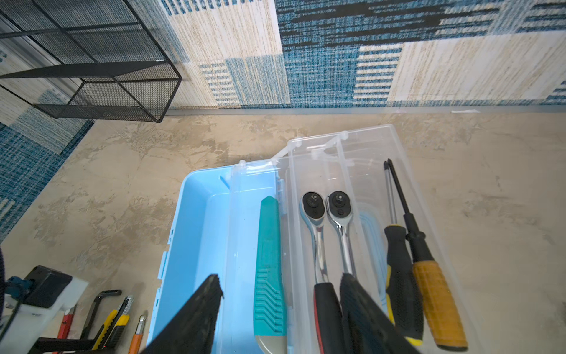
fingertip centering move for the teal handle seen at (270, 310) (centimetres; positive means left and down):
[0.8, 11.6]
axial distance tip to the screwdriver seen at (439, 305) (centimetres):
2.8
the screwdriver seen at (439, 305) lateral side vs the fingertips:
right
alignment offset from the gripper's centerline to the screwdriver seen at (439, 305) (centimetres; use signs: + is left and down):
[-12.0, 6.1]
